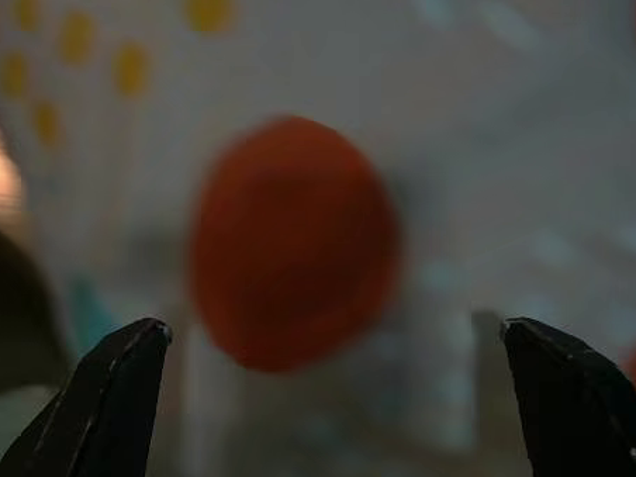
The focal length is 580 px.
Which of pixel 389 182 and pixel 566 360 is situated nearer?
pixel 566 360

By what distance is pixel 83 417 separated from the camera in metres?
0.07

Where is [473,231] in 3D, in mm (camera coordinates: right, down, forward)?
(34, -1, 128)

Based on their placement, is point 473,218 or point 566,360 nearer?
point 566,360

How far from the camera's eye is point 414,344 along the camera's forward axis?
0.13 metres

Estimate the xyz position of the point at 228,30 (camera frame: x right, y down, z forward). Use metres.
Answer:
(-0.022, -0.050, 0.143)

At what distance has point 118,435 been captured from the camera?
80 millimetres

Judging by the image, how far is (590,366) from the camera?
0.09 metres

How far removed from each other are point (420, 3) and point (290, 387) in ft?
0.30

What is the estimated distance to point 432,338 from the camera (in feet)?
0.42

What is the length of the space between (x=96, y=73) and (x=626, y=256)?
13.8cm

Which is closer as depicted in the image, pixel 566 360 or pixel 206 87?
pixel 566 360

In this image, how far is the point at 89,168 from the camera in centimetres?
15.4

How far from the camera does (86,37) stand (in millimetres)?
158

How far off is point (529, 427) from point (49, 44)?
6.20 inches

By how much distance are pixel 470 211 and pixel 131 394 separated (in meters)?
0.08

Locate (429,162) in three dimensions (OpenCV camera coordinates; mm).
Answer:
(25, -17, 129)

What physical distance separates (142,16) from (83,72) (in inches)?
0.92

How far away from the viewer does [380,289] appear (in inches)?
5.06

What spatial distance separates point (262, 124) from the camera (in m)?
0.14

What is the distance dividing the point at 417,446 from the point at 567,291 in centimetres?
4.8
